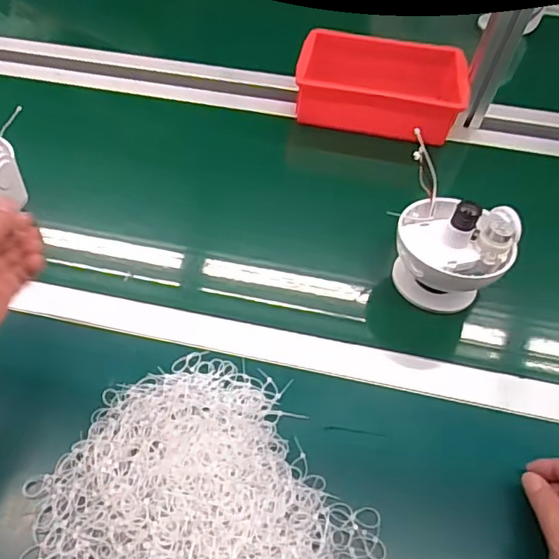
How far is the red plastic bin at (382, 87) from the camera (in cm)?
79.5
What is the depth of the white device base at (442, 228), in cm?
55.3
